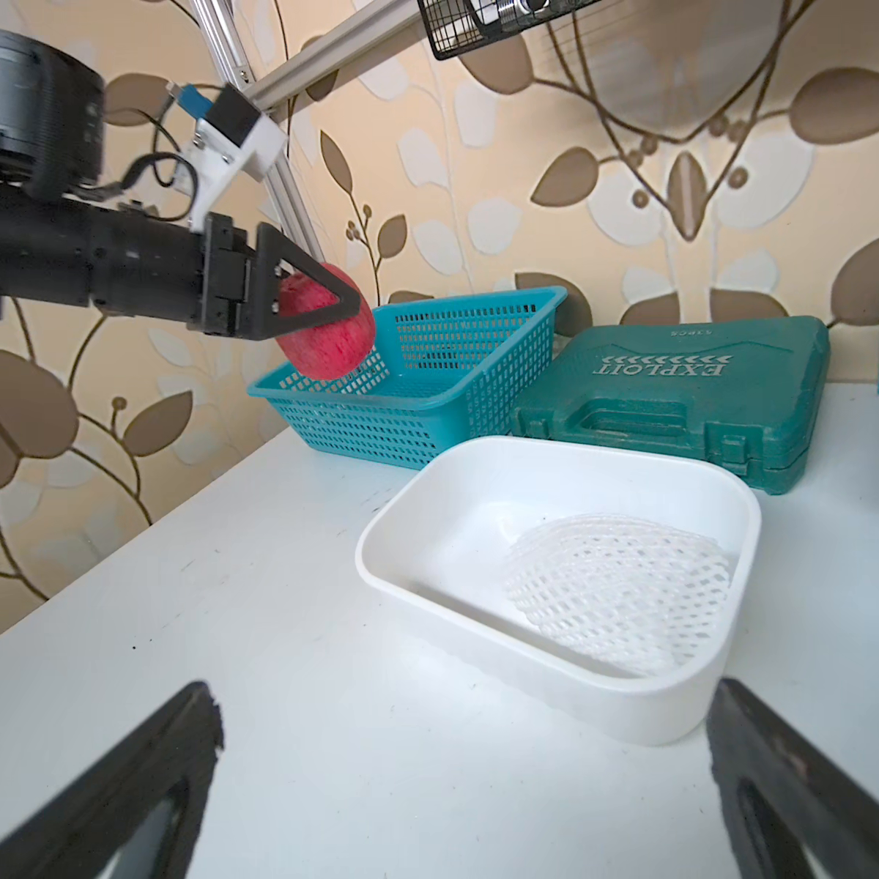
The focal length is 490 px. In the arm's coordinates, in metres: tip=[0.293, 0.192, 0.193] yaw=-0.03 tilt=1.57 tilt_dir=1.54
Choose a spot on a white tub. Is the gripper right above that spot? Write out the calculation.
White tub: at (538, 685)
Where the gripper would land: below the picture
Offset right in the picture ≈ -0.002 m
Offset up in the picture ≈ 0.120 m
Picture right, in the arm's axes = (cos(yaw), sin(yaw)) = (cos(-0.03), sin(-0.03)) = (1.000, -0.030)
Picture up, in the arm's axes = (-sin(yaw), cos(yaw)) = (0.030, 1.000)
Move = offset right × picture right + offset up × picture up = -0.002 × (1.000, -0.030) + 0.120 × (0.030, 1.000) = (0.002, 0.120) m
Goal = tip + move = (0.293, 0.192) + (0.002, 0.120) = (0.295, 0.312) m
Distance to move = √(0.002² + 0.120²) = 0.120 m
Lined up (within 0.02 m)? 0.120 ≥ 0.02, so no
